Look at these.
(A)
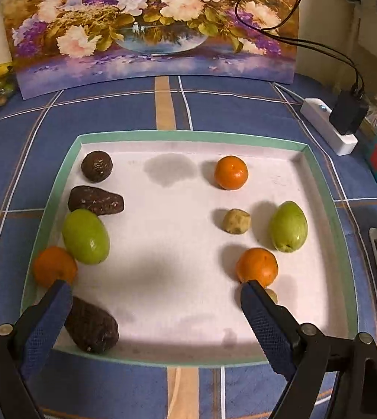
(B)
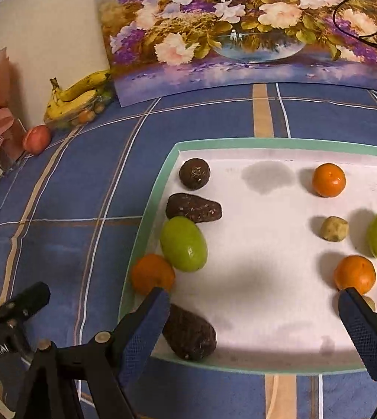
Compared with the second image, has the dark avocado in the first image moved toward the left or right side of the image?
Left

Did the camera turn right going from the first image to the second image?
No

